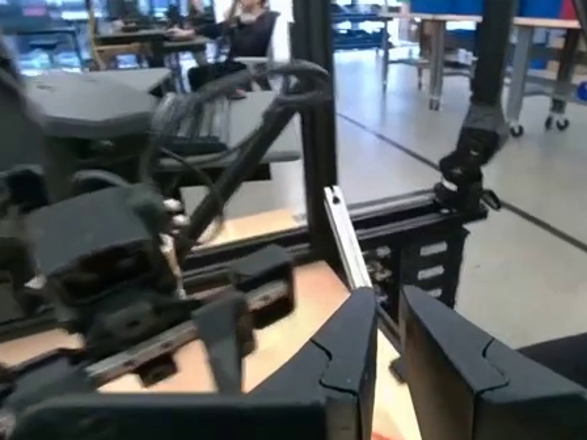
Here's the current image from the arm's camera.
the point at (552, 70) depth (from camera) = 3.65 meters
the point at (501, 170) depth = 2.97 meters
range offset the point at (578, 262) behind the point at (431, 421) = 1.81 meters
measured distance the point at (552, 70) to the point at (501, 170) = 1.50 meters
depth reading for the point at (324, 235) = 0.56 meters
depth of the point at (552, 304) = 1.64 meters
